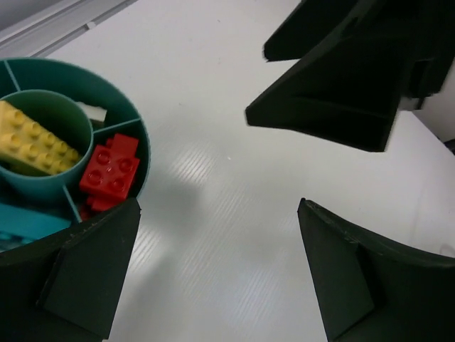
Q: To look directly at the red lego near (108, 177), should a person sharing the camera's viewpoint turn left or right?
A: left
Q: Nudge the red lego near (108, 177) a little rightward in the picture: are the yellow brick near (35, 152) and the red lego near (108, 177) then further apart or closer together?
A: further apart
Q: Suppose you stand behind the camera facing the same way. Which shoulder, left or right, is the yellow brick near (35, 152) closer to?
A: left
